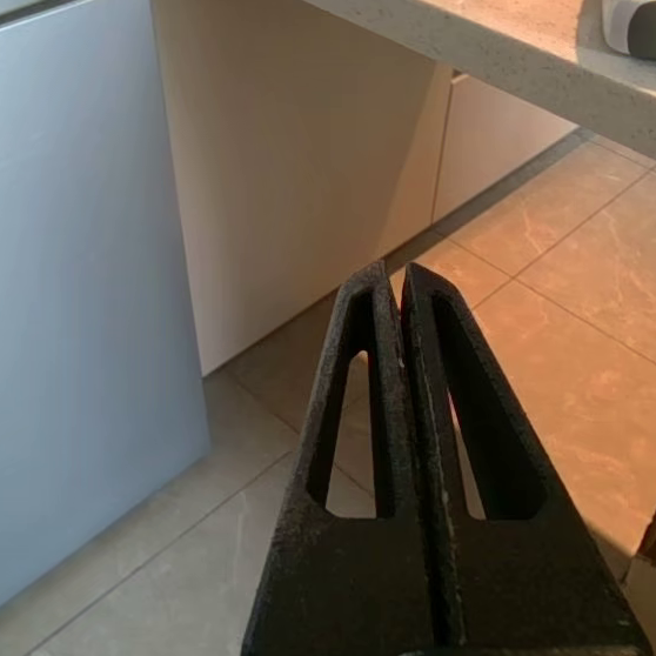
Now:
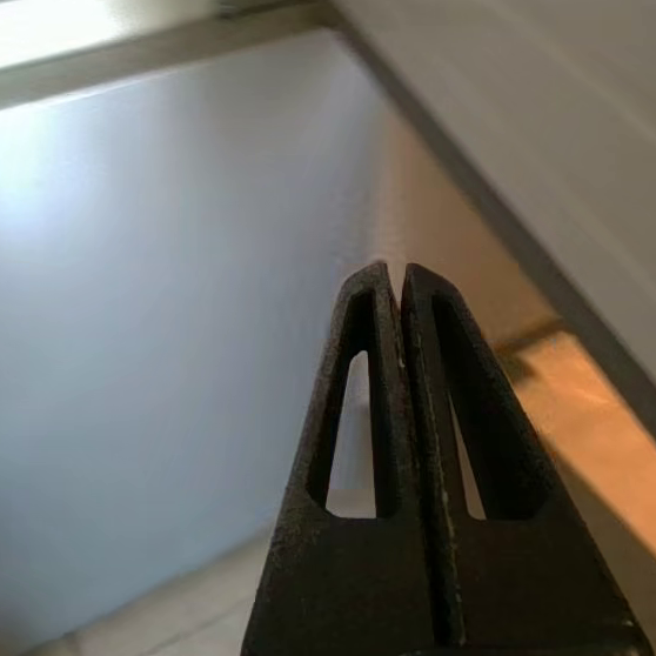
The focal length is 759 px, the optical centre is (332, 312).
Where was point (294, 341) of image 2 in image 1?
[122, 310]
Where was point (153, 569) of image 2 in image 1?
[24, 566]
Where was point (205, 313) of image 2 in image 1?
[25, 291]
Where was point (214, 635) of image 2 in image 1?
[99, 616]
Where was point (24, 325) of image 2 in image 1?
out of view
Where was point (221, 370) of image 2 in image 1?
[54, 348]
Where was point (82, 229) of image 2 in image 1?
out of view
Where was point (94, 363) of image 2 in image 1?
out of view
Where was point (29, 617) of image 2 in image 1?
out of view
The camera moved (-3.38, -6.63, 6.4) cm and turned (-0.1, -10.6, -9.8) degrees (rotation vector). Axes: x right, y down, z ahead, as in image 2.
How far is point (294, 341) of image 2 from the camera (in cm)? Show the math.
In image 1: (122, 310)
Lens distortion: small
With the camera's turn undone = (122, 310) rotated by (0.1, 10.6, 9.8) degrees = (270, 286)
Shift in y = 286 - 341 = -55 px
Pixels from centre = 286 - 312 = -26 px
Depth = (focal length * move down - pixels from centre * move ahead) / shift = (759 * (-6.63) - (-26) * 6.4) / (-55) = (-5032.17 - (-166.4)) / (-55) = -4865.77 / (-55) = 88.5 cm
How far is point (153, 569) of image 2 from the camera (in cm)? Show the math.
In image 1: (24, 566)
Lens distortion: small
With the camera's turn undone = (24, 566) rotated by (0.1, 10.6, 9.8) degrees = (142, 508)
Shift in y = 508 - 569 = -61 px
Pixels from centre = 508 - 312 = 196 px
Depth = (focal length * move down - pixels from centre * move ahead) / shift = (759 * (-6.63) - 196 * 6.4) / (-61) = (-5032.17 - 1254.4) / (-61) = -6286.57 / (-61) = 103.1 cm
